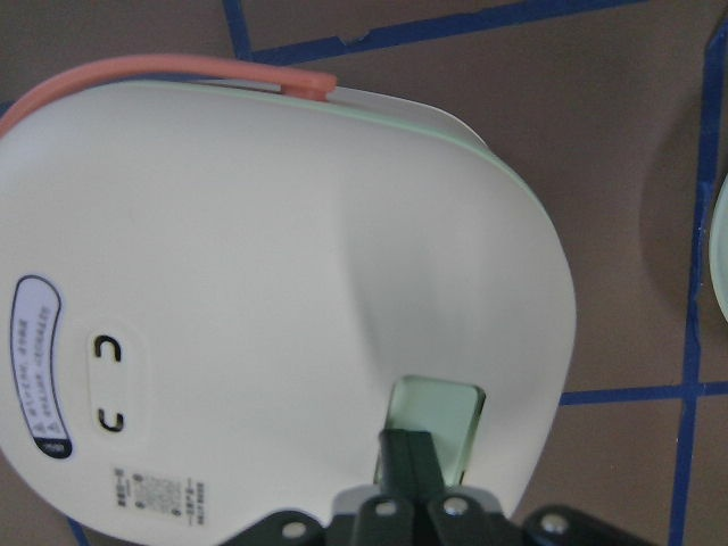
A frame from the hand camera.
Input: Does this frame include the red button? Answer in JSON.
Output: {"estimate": false}
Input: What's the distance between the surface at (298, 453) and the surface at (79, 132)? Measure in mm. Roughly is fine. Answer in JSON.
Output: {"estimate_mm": 107}
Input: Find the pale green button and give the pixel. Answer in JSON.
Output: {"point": [445, 412]}
